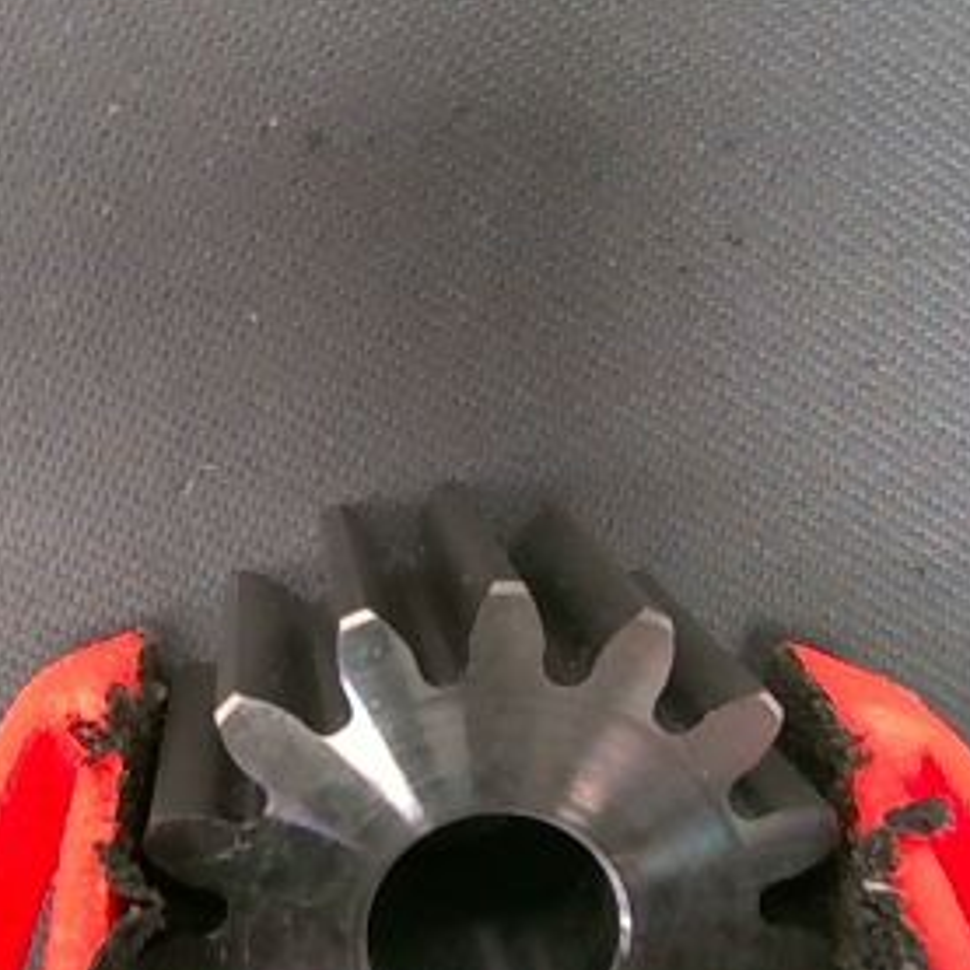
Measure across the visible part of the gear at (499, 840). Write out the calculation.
True size ~ 4.0 cm
Opposite edges: (148, 840), (835, 840)
Apparent size = 835 - 148 = 687 px
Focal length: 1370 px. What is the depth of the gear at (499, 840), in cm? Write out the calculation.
Distance from the camera = focal length * true size / apparent size = 1370 * 4.0 / 687 = 8.0 cm
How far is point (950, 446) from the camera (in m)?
0.102
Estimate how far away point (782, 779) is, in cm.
8.2
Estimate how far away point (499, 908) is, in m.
0.079
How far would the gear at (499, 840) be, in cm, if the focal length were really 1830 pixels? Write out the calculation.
Distance from the camera = focal length * true size / apparent size = 1830 * 4.0 / 687 = 10.7 cm
